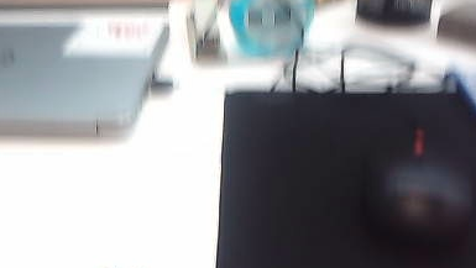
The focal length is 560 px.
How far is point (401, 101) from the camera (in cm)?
46.7
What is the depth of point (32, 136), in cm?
45.3
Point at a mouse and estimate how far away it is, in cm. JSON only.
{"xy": [417, 195], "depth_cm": 31.8}
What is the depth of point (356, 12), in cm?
66.9
